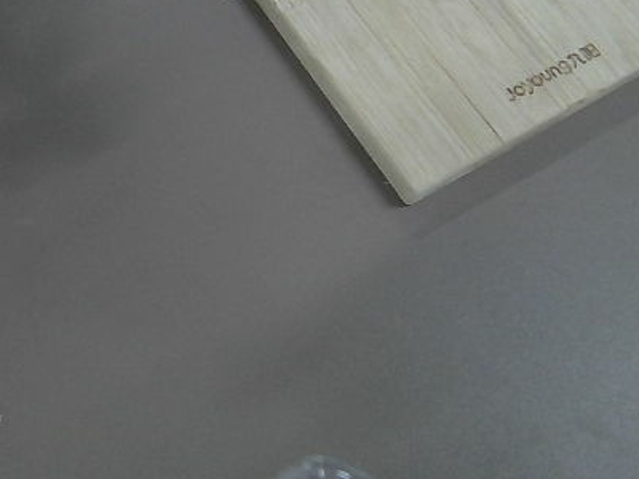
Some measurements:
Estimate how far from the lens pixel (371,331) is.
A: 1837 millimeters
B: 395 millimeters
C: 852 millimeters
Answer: B
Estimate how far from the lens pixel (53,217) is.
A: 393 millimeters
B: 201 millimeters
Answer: A
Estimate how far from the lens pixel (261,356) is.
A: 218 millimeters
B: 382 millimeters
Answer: B
